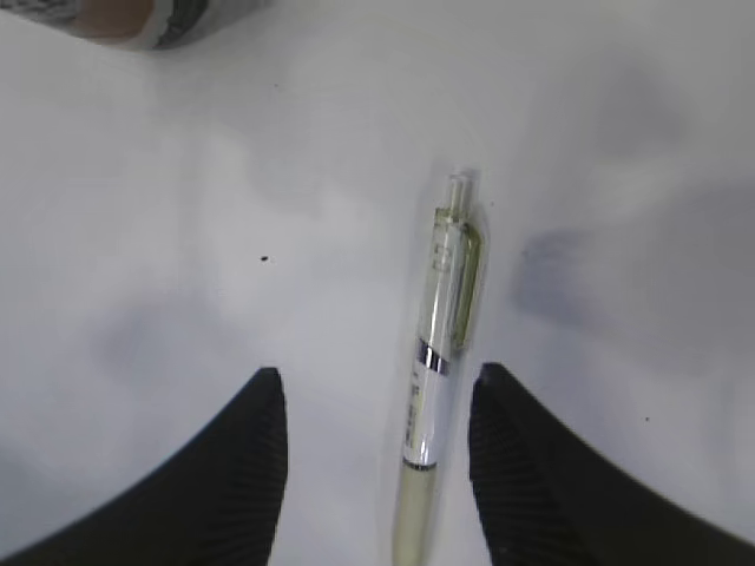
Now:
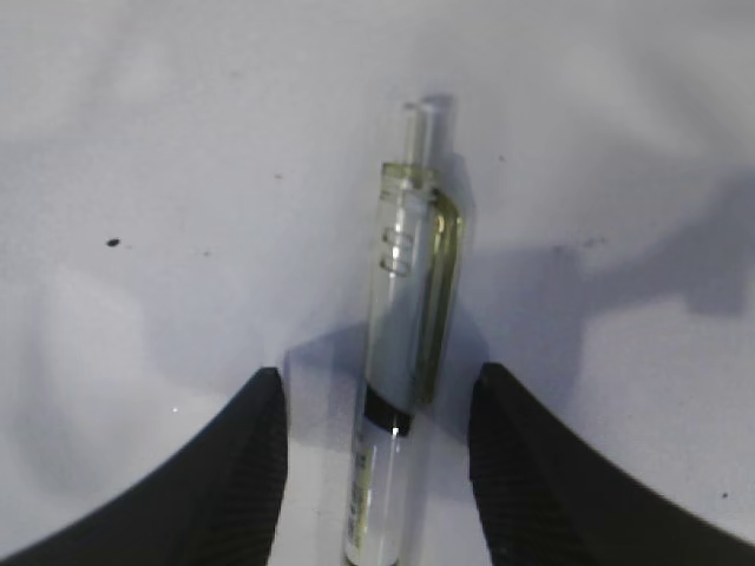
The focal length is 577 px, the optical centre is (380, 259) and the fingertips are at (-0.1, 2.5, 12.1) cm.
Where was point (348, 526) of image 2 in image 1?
[405, 436]
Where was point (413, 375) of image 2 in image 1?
[451, 336]
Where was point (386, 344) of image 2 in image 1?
[434, 314]
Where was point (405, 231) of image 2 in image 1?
[448, 247]
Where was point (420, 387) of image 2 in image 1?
[454, 345]
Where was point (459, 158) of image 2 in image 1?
[480, 206]
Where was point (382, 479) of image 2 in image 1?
[429, 403]
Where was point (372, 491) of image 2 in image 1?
[422, 409]
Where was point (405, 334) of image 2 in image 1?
[446, 308]
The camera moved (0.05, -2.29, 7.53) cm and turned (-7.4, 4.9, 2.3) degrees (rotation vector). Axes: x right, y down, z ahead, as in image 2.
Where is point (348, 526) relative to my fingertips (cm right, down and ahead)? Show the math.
In image 1: (405, 436)
Lens distortion: small
Corrected for the turn = (405, 436) rotated by (7.4, -4.9, -2.3) degrees = (361, 357)
Parallax in y = 357 - 526 = -169 px
Pixels from centre = 357 - 259 = 98 px
Depth = (focal length × move down - pixels from centre × move ahead) / parallax = (577 × (-2.29) - 98 × 7.53) / (-169) = (-1321.33 - 737.94) / (-169) = -2059.27 / (-169) = 12.2 cm
Right of the camera = (x - centre x) × depth / focal length = (348 - 380) × 12.2 / 577 = -0.7 cm
Down from the camera = (y - centre y) × depth / focal length = (526 - 259) × 12.2 / 577 = 5.6 cm
From the fingertips = (right, down, depth) - fingertips = (-0.7, 5.6, 12.2) - (-0.1, 2.5, 12.1) = (-0.6, 3.1, 0.1) cm
Between the fingers? no
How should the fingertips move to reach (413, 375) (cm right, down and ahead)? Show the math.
In image 1: (451, 336)
Lens distortion: small
Corrected for the turn = (451, 336) rotated by (7.4, -4.9, -2.3) degrees = (402, 259)
Parallax in y = 259 - 375 = -116 px
Pixels from centre = 259 - 259 = 0 px
Depth = (focal length × move down - pixels from centre × move ahead) / parallax = (577 × (-2.29) - 0 × 7.53) / (-116) = (-1321.33 - 0) / (-116) = -1321.33 / (-116) = 11.4 cm
Right of the camera = (x - centre x) × depth / focal length = (413 - 380) × 11.4 / 577 = 0.7 cm
Down from the camera = (y - centre y) × depth / focal length = (375 - 259) × 11.4 / 577 = 2.3 cm
From the fingertips = (right, down, depth) - fingertips = (0.7, 2.3, 11.4) - (-0.1, 2.5, 12.1) = (0.8, -0.2, -0.7) cm
Between the fingers? yes
